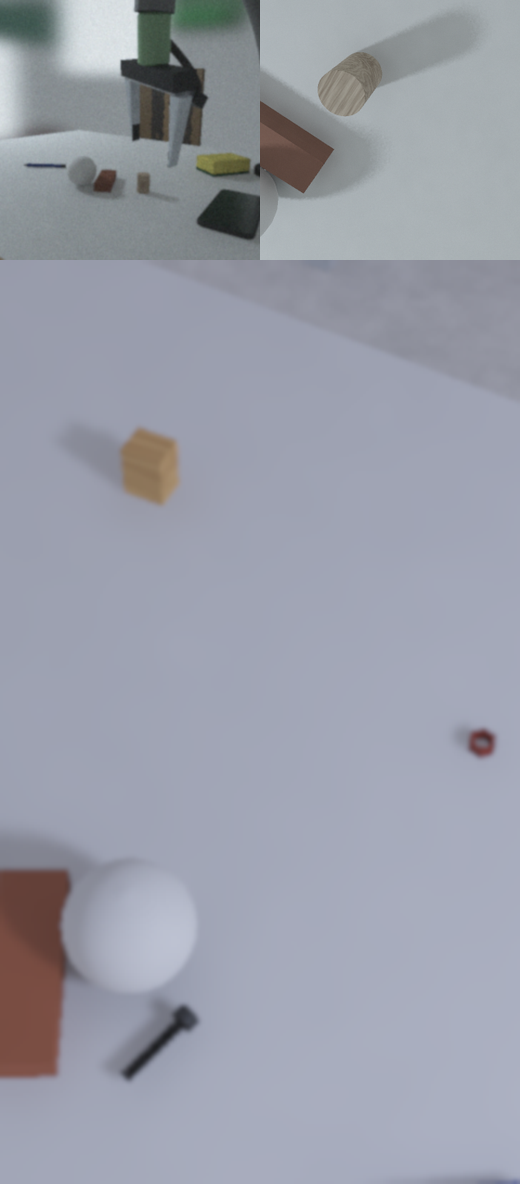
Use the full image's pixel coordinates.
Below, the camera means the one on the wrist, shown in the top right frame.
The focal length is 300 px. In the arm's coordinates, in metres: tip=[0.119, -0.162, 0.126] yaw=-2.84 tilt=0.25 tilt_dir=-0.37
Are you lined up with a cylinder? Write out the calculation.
Cylinder: pixel (350, 84)
Going straight down, the gripper lands at: (407, 77)
Error right in the image ≈ -0.021 m
Error up in the image ≈ 0.007 m (measured in the arm's xy plane; from this camera angle, the point appears below the landing spot)
Image right, in the arm's axes = (cos(yaw), sin(yaw)) = (cos(-2.84), sin(-2.84)) = (-0.955, -0.297)
Image up, in the arm's axes = (-sin(yaw), cos(yaw)) = (0.297, -0.955)
Move = error right × image right + error up × image up = -0.021 × (-0.955, -0.297) + 0.007 × (0.297, -0.955) = (0.022, 0.000) m
Goal = tip + move = (0.119, -0.162) + (0.022, 0.000) = (0.141, -0.162) m
Length of the move = √(0.022² + 0.000²) = 0.022 m
Lined up (within 0.02 m)? 0.022 ≥ 0.02, so no
